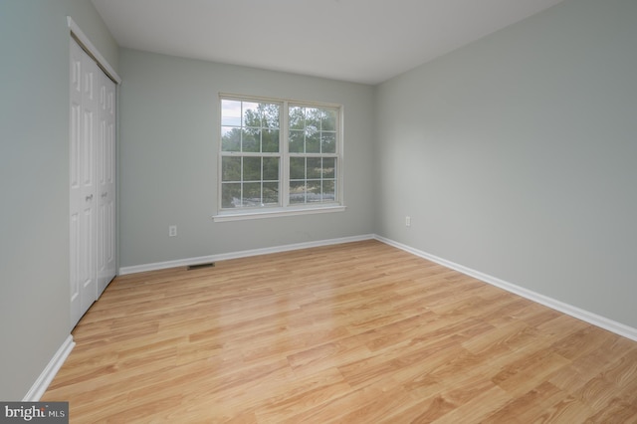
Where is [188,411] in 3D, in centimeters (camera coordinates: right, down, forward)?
(-63, 97, 144)

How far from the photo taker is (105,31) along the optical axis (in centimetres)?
276

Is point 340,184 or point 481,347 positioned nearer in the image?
point 481,347

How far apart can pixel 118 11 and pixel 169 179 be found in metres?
1.68

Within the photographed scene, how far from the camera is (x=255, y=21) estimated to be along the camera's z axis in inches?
107

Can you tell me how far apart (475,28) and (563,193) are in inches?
69.3

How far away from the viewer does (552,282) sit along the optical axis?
258 centimetres

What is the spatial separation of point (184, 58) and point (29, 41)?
7.54 ft

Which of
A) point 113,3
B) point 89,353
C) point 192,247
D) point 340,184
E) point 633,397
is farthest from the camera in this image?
point 340,184

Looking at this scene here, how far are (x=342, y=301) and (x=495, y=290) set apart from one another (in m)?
1.55

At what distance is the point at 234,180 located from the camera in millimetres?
4023

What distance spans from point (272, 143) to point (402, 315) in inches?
114

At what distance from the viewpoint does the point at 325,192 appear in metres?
4.71

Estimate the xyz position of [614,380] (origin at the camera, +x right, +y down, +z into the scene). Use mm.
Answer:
(1676, 955, 1672)

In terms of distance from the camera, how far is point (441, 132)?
362 cm

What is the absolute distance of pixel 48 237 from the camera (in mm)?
1672

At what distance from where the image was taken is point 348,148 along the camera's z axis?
470 cm

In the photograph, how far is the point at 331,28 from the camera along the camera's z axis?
2871mm

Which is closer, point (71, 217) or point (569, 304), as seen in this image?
point (71, 217)

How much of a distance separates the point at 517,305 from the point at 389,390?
1.73 metres

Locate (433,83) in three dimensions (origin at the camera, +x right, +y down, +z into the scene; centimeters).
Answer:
(143, -161, 369)

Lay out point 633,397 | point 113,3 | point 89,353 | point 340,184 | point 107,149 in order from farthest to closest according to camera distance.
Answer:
point 340,184, point 107,149, point 113,3, point 89,353, point 633,397

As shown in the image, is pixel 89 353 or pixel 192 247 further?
pixel 192 247
